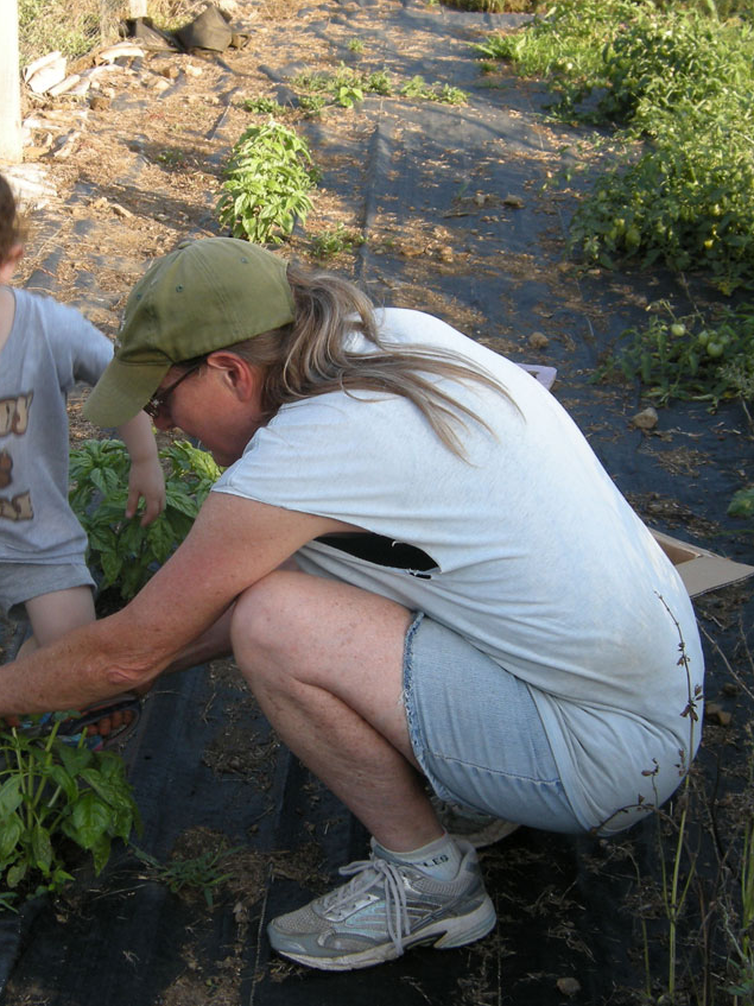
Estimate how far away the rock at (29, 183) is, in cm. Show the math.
Edge pixels: (0, 164), (56, 198)
Actual size ≈ 32.3 cm
Size in pixels = √((56 − 0)² + (198 − 164)²) = 66 px
Focal length ≈ 1240 px
Depth = focal length × actual size / size in pixels = 1240 × 32.3 / 66 = 606.8 cm
